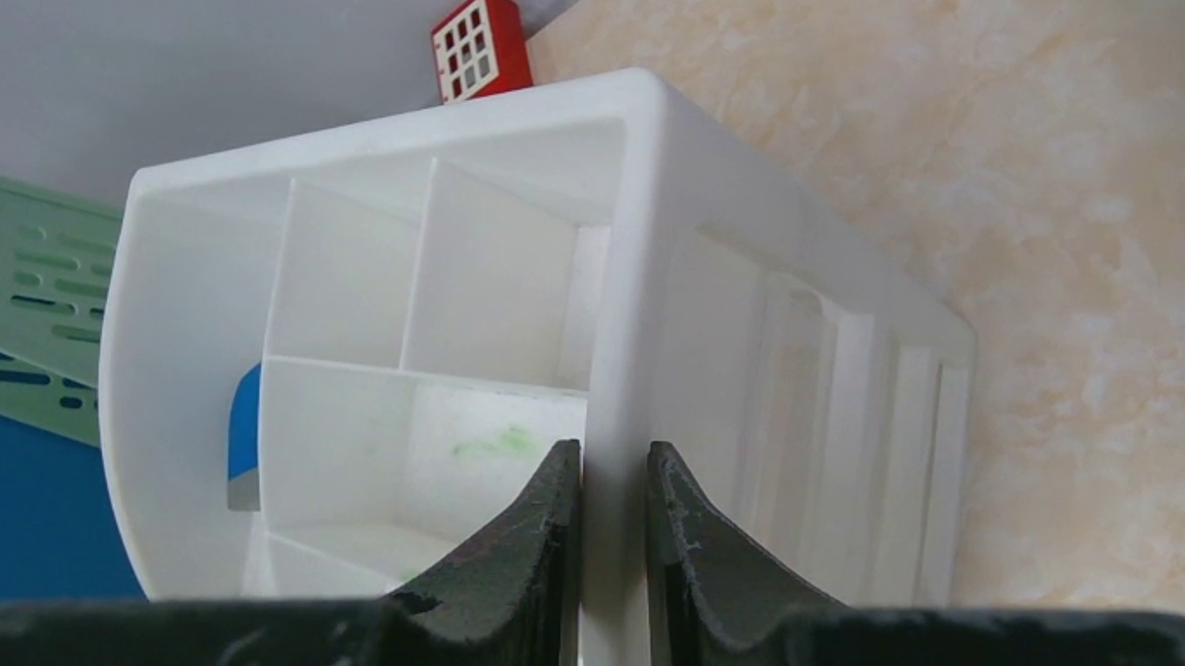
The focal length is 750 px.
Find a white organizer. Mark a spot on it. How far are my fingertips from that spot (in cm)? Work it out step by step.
Where the fingertips would meet: pixel (618, 456), depth ~ 14.9 cm
White organizer: pixel (512, 270), depth ~ 21.3 cm
Forward = object depth - fingertip depth = 21.3 - 14.9 = 6.4 cm
Right of the fingertips ~ -3.2 cm
Down from the fingertips ~ -4.4 cm
Straight-line distance = sqrt(forward**2 + right**2 + down**2) = sqrt(6.4**2 + (-3.2)**2 + (-4.4)**2) = 8.4 cm
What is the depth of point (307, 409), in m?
0.242
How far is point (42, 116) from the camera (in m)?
0.577
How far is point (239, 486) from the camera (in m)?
0.288
